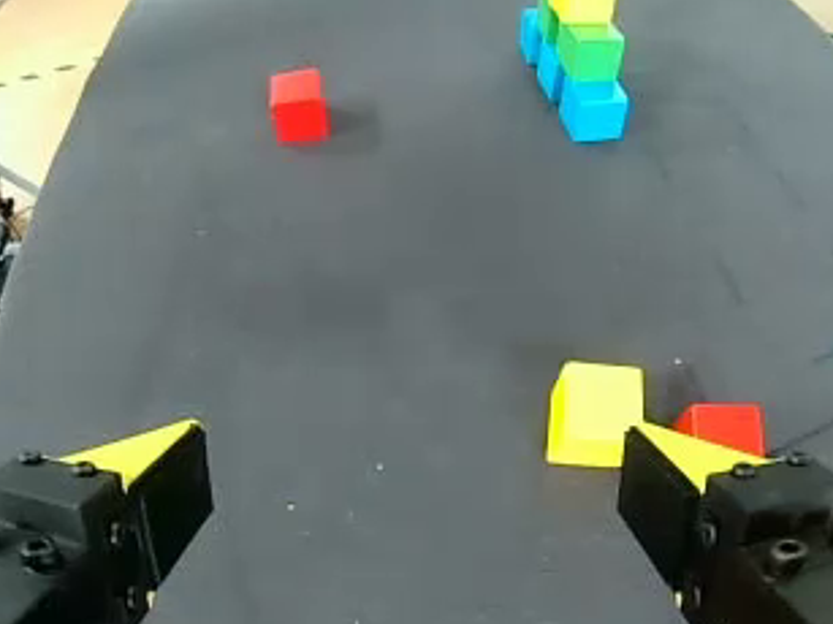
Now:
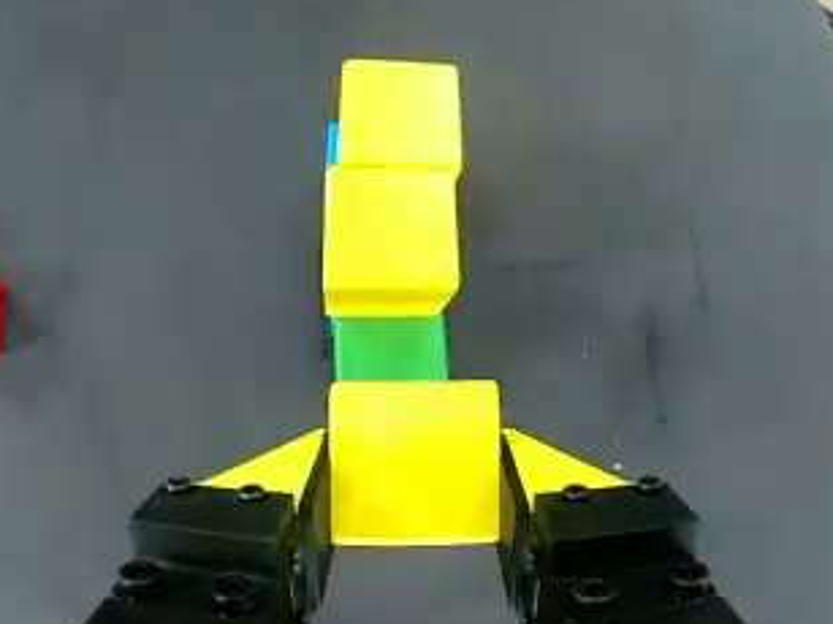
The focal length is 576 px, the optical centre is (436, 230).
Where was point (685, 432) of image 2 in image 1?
[765, 138]
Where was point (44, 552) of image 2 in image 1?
[374, 229]
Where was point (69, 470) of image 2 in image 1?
[396, 177]
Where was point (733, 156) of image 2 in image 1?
[735, 37]
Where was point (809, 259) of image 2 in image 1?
[803, 76]
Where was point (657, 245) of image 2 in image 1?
[708, 68]
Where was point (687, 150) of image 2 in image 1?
[708, 36]
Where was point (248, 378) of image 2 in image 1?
[511, 120]
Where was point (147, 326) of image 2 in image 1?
[441, 108]
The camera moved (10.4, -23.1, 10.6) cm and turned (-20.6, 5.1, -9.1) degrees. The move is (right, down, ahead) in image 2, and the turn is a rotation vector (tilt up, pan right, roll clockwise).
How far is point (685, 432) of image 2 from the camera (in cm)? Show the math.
Match in image 1: (765, 138)
Lens distortion: too large to triangulate
Depth ~ 21.3 cm
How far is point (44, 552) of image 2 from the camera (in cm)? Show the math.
Match in image 1: (374, 229)
Lens distortion: too large to triangulate
Depth ~ 15.7 cm
